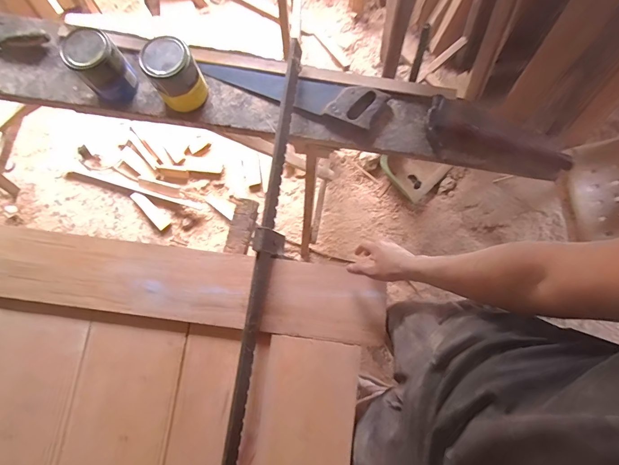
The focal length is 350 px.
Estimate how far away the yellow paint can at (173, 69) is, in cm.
77.7
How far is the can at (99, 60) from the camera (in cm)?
77.8
